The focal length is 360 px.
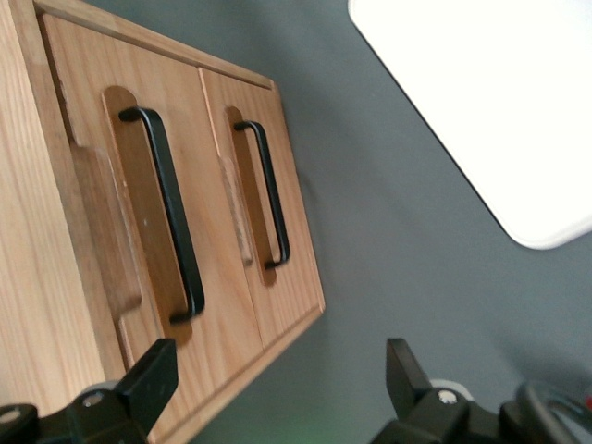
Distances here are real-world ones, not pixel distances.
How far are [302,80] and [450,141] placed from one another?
0.215 metres

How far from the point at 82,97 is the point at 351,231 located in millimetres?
351

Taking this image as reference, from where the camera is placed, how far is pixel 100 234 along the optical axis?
23.1cm

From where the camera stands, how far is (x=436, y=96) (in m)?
0.415

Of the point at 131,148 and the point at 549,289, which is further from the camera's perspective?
the point at 549,289

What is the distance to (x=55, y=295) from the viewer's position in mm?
230

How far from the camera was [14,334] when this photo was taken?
264 millimetres

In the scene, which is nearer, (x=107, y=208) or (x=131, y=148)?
(x=107, y=208)

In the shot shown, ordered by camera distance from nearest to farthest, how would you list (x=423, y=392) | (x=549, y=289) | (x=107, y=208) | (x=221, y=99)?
(x=423, y=392)
(x=107, y=208)
(x=221, y=99)
(x=549, y=289)

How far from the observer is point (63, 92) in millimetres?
223

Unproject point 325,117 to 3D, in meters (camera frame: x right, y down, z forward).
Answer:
(0.034, -0.143, 0.483)

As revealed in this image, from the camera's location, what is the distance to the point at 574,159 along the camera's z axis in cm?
36.7

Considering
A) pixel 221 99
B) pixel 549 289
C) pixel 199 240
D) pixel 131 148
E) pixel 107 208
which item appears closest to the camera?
pixel 107 208

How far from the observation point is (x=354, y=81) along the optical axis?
0.458 m

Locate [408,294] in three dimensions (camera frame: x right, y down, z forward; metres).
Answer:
(0.143, 0.095, 0.471)

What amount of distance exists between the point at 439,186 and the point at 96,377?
15.44 inches

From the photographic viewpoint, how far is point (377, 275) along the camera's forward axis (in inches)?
19.13

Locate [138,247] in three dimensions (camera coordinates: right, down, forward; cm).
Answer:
(-11.6, 1.8, 25.5)

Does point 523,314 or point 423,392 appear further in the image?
point 523,314

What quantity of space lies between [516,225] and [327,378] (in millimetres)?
344

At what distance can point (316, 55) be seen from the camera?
0.474 meters

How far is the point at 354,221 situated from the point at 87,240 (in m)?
0.339

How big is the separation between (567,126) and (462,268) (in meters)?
0.188
